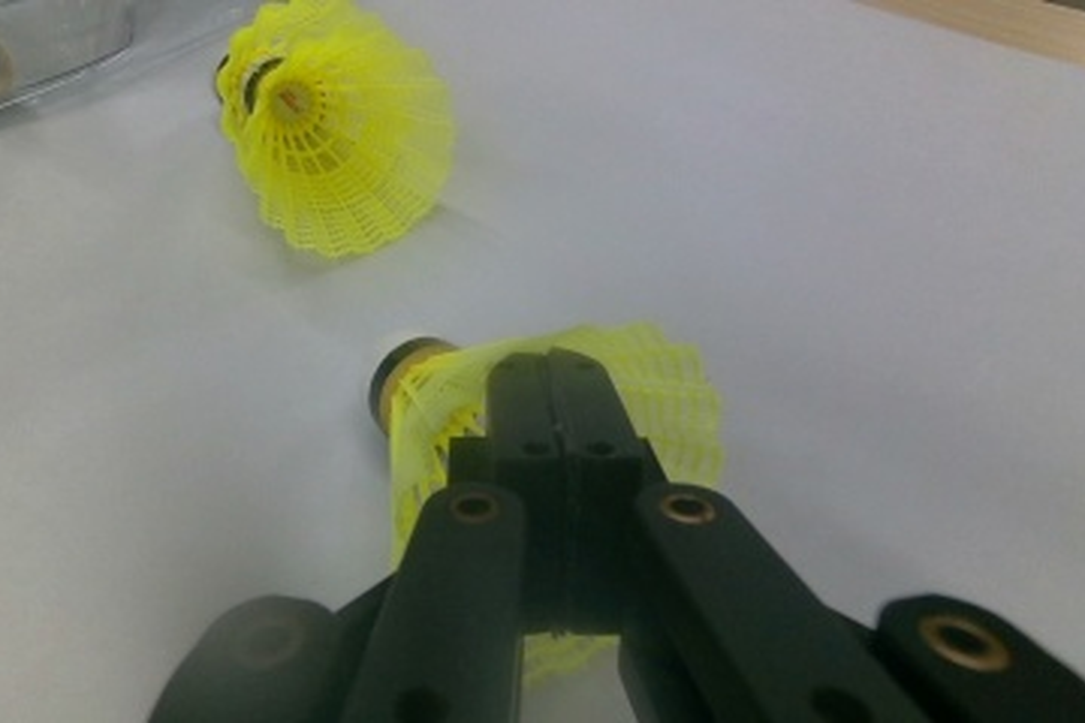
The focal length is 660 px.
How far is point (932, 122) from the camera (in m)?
0.236
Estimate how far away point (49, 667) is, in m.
0.135
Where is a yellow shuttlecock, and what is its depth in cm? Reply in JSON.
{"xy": [339, 125], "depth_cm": 22.3}
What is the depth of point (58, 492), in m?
0.160
